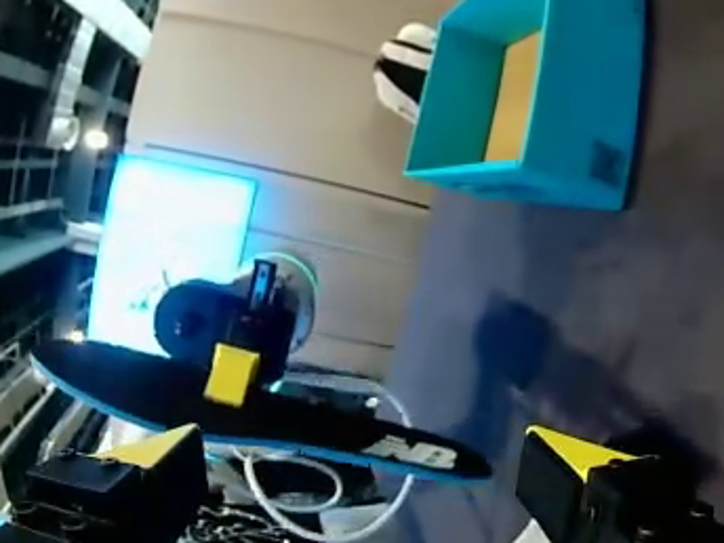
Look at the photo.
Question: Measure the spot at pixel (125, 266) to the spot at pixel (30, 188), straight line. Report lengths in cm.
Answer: Roughly 522.4 centimeters.

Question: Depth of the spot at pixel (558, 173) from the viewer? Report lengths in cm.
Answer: About 38.3 centimeters.

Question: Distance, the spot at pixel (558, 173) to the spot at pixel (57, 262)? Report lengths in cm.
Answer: ~708.1 centimeters

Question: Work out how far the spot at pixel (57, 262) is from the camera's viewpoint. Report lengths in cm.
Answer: Approximately 558.9 centimeters.

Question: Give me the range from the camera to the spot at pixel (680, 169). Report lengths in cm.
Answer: Maybe 33.3 centimeters.

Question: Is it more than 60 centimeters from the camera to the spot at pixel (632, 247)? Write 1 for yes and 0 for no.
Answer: 0

